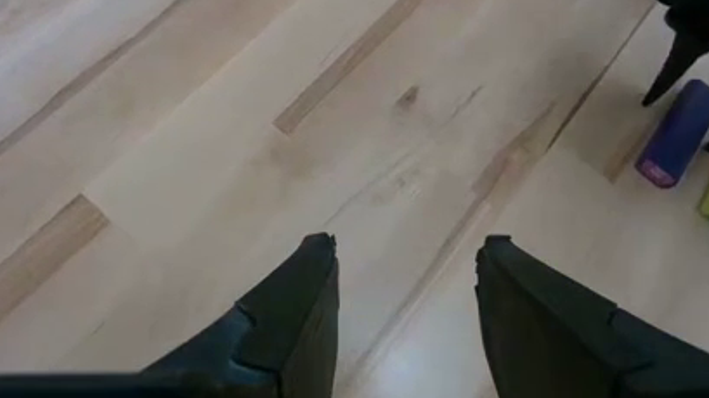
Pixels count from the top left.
The camera sees the point at x=300, y=2 at a depth of 339 mm.
The point at x=543, y=47 has a depth from the camera of 358 mm.
Judging by eye, the point at x=682, y=61 is 316 mm from the camera.
From the viewpoint of this photo, the point at x=392, y=47 is 341 mm away.
From the viewpoint of this photo, the point at x=498, y=19 is 359 mm away.
